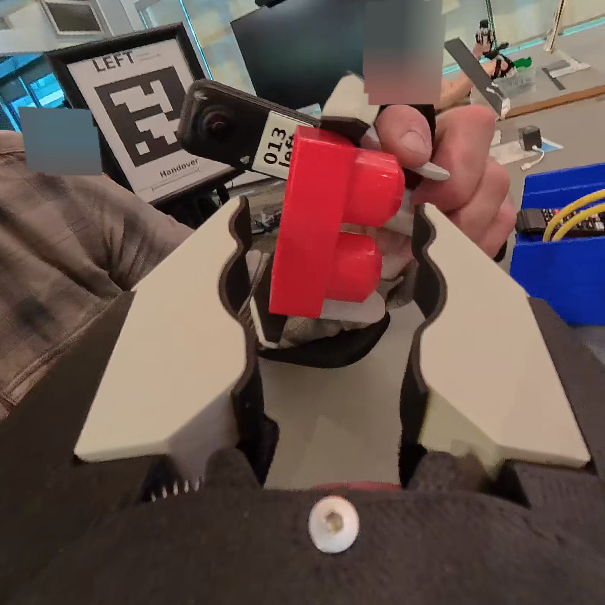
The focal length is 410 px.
1. Compute the depth of the point at column 71, row 284 in camera coordinates. In centimetres, please. No need to be exact.
around 39 cm
2. What's the depth to the point at column 297, row 32 (centimetres)? No need to be exact.
around 346 cm
3. Does the point at column 353, row 168 appear closer to the camera than the point at column 503, row 445 in this picture? (yes/no)
no
4. distance from the point at column 297, row 32 to the point at column 505, row 88 (centimetres)? No need to be exact.
around 253 cm
5. The point at column 117, row 398 vs the point at column 322, row 99, which is nearer the lens?
the point at column 117, row 398
